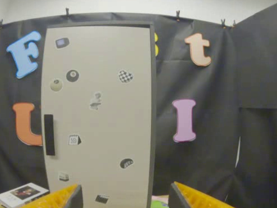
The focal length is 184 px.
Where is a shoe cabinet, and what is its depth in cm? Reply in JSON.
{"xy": [97, 122], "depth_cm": 61.1}
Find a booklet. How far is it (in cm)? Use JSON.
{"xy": [21, 196], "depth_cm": 73.3}
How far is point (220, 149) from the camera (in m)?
1.21
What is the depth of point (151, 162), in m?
0.63
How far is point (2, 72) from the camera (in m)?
1.09
